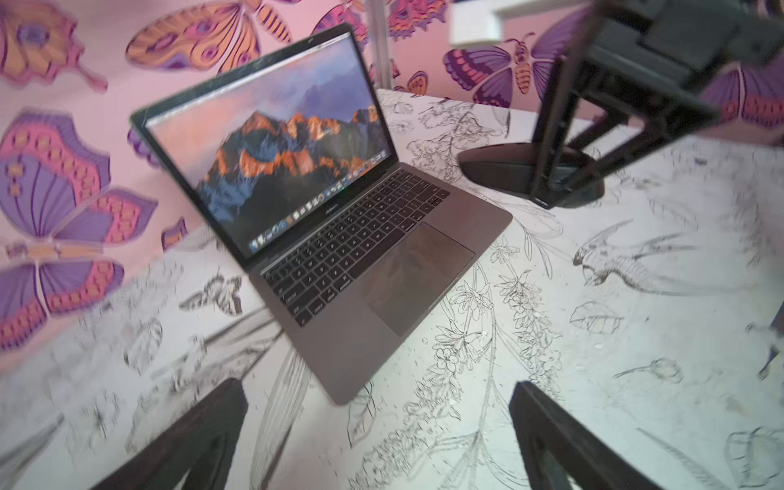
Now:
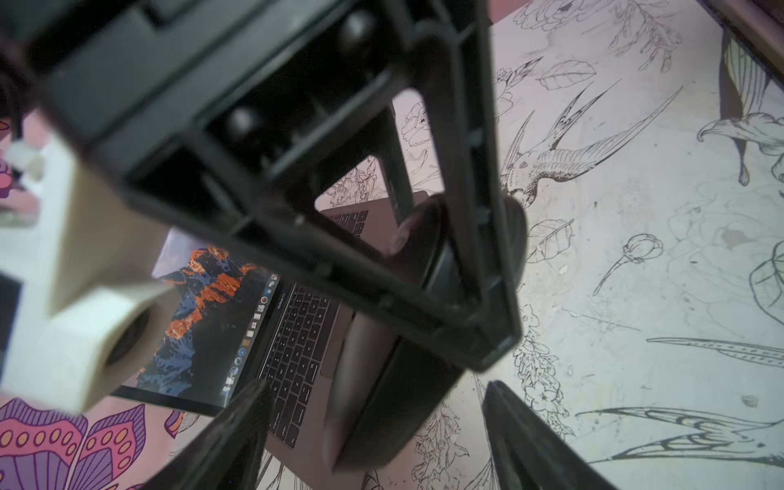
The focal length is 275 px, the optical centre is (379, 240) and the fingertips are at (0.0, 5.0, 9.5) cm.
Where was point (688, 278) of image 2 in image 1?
[688, 409]
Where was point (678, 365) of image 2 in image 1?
[651, 456]
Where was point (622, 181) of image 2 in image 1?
[676, 318]
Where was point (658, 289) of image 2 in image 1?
[663, 403]
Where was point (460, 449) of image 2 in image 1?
[454, 412]
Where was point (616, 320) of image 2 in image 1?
[621, 403]
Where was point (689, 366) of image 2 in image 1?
[658, 461]
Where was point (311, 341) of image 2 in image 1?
[351, 259]
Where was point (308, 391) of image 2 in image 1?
[333, 294]
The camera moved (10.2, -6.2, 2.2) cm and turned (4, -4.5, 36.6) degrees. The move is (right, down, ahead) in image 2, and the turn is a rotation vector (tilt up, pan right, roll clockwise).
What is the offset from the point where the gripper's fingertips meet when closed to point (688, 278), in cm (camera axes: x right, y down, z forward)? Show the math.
Same point in image 1: (688, 409)
Lens distortion: small, but non-square pixels can throw off triangulation
Estimated depth ≈ 17.9 cm
Right of the camera ≈ 20.2 cm
Down from the camera ≈ 2.3 cm
Offset = (right, down, depth) - fingertips = (20.2, 2.3, 17.9) - (0.0, 5.0, 9.5) = (20.2, -2.7, 8.4) cm
Between the fingers? no
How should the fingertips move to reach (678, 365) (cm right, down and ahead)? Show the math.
Same point in image 1: (651, 456)
Lens distortion: small, but non-square pixels can throw off triangulation
Estimated depth ≈ 16.4 cm
Right of the camera ≈ 17.9 cm
Down from the camera ≈ 7.0 cm
Offset = (right, down, depth) - fingertips = (17.9, 7.0, 16.4) - (0.0, 5.0, 9.5) = (17.9, 2.0, 6.9) cm
Between the fingers? no
